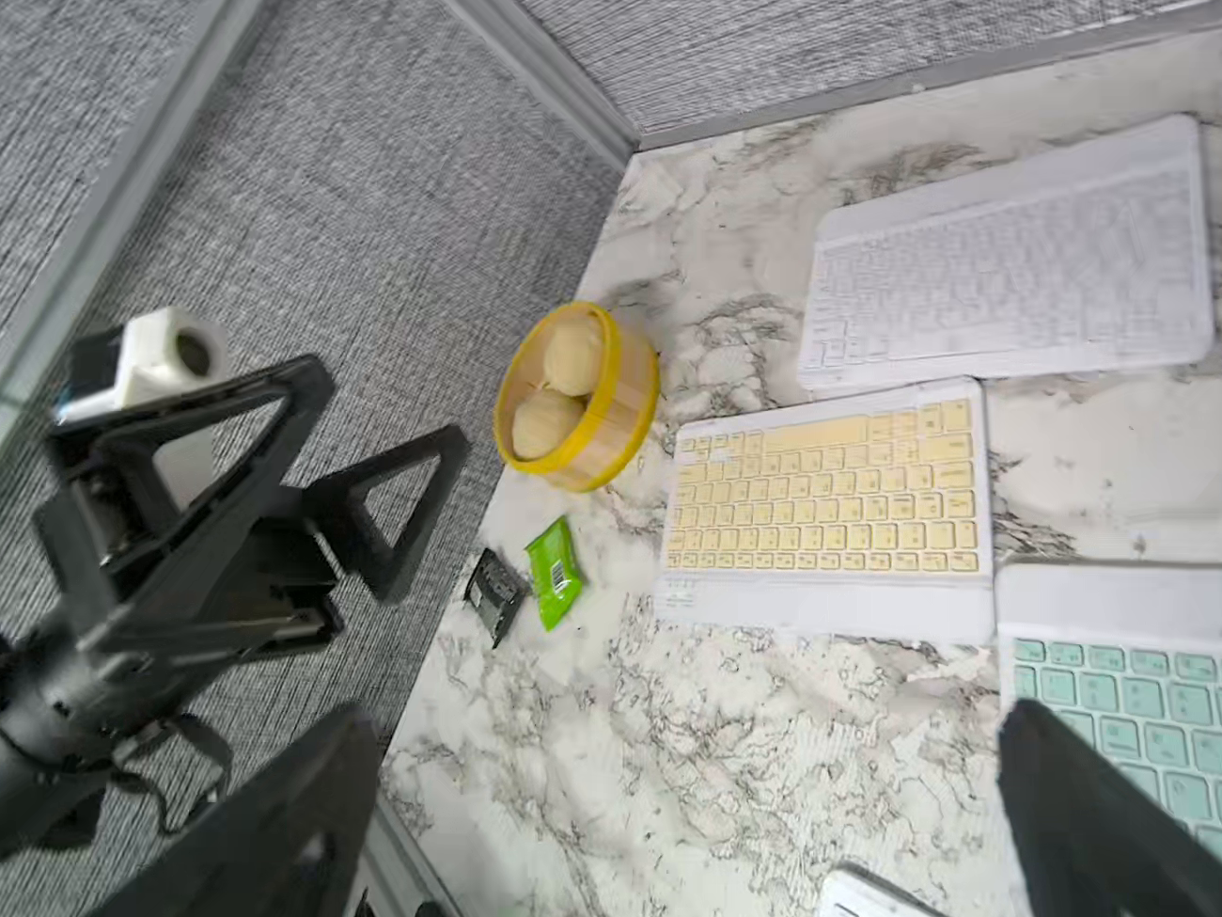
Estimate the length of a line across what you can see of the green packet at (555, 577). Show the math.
Actual size ≈ 8.2 cm
Edges: (542, 532), (567, 613)
Apparent size = sqrt((567 - 542)^2 + (613 - 532)^2) = 85 px
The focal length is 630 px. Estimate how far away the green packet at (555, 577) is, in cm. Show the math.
Depth = focal length * actual size / apparent size = 630 * 8.2 / 85 = 60.8 cm
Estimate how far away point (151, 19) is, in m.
0.524
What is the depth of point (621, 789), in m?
0.460
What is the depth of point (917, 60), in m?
0.531
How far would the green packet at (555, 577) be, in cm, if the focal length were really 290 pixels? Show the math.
Depth = focal length * actual size / apparent size = 290 * 8.2 / 85 = 28.0 cm
